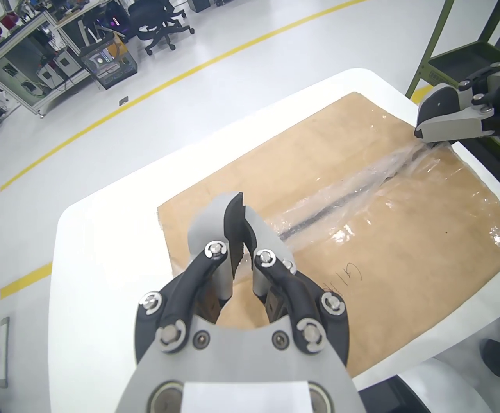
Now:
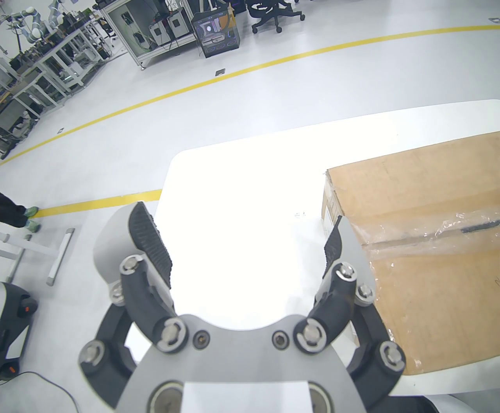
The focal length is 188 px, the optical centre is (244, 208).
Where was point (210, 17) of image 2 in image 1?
[97, 49]
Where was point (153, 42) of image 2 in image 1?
[45, 86]
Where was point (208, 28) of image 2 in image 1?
[99, 60]
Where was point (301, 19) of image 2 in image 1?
[191, 33]
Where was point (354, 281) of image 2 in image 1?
on the gripper
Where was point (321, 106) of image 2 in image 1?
[228, 112]
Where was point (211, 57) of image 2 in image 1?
[112, 87]
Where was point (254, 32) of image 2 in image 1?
[149, 54]
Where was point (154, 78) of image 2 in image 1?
[55, 123]
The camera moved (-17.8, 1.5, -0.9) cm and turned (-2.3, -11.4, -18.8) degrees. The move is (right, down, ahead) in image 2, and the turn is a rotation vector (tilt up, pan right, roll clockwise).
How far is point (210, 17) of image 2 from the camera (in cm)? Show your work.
In image 1: (97, 49)
Lens distortion: too large to triangulate
Depth: about 206.9 cm
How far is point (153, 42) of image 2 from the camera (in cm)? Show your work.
In image 1: (45, 86)
Lens distortion: too large to triangulate
Depth: about 262.3 cm
